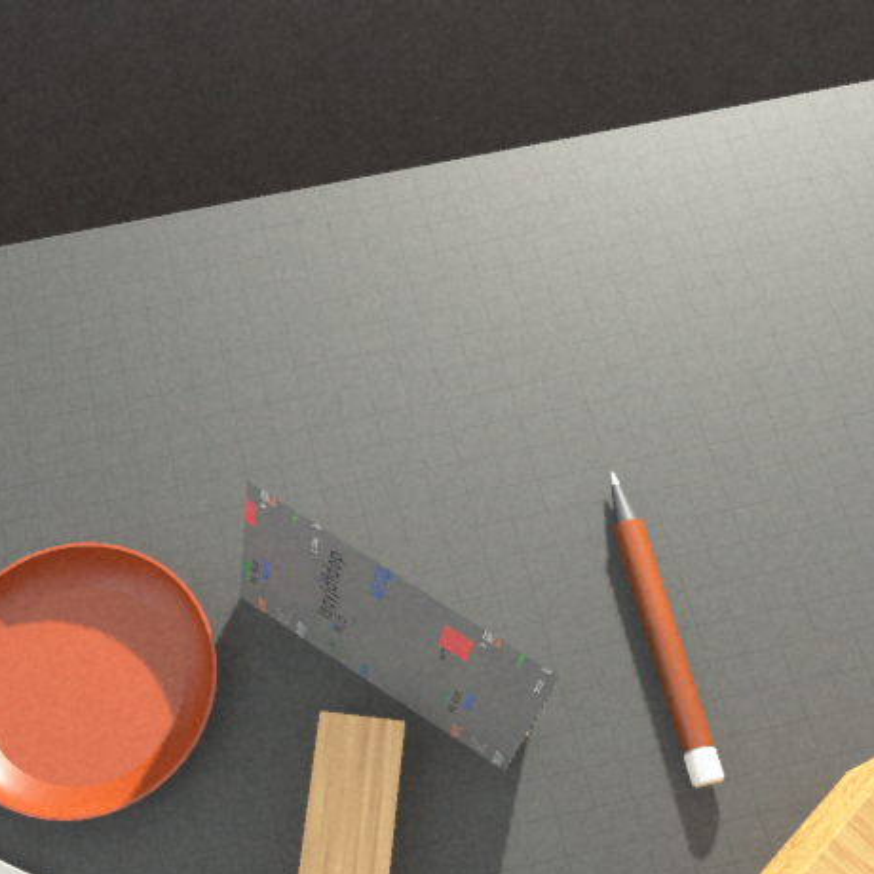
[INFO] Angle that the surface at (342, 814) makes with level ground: 0°
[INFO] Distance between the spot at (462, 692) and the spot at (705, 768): 86 mm
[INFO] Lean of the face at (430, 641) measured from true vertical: 12°
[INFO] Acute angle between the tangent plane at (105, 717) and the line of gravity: 90°
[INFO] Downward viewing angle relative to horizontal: 65°
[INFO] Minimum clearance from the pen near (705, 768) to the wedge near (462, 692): 48 mm
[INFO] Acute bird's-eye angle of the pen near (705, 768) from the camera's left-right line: 77°
